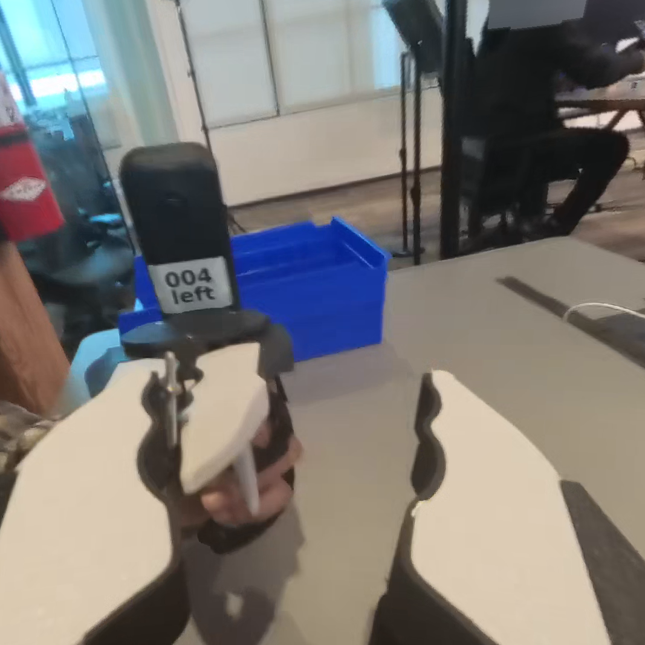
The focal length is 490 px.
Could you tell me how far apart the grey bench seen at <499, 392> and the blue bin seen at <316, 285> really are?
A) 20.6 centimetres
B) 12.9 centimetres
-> A) 20.6 centimetres
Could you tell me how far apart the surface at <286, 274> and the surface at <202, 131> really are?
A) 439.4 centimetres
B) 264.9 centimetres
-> A) 439.4 centimetres
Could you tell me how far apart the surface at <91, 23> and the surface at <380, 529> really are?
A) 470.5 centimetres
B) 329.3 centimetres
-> A) 470.5 centimetres
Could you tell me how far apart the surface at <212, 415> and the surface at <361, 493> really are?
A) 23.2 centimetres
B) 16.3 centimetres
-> A) 23.2 centimetres
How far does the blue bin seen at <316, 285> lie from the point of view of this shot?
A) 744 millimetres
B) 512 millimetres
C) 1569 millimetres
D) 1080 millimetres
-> B) 512 millimetres
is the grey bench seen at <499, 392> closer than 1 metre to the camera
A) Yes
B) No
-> A) Yes
